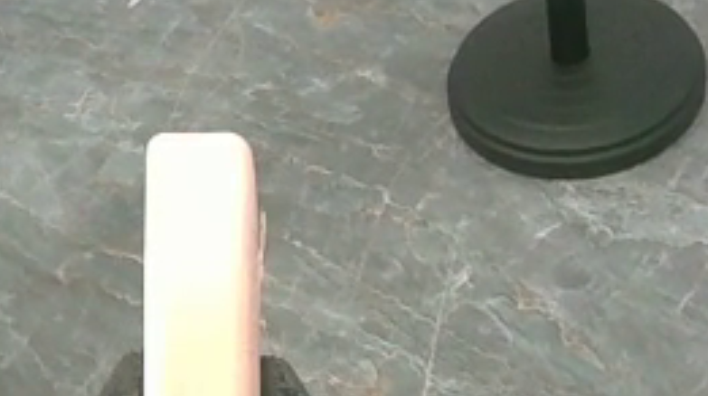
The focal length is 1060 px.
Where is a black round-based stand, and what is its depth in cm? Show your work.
Pixel: (590, 117)
Edge pixels: (448, 82), (706, 82)
Apparent span = 706 - 448 = 258 px
Physical span: about 11.0 cm
Distance = focal length * physical span / apparent span = 1060 * 11.0 / 258 = 45.2 cm
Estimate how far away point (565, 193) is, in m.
0.451
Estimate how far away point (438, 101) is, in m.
0.506
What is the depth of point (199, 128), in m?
0.543
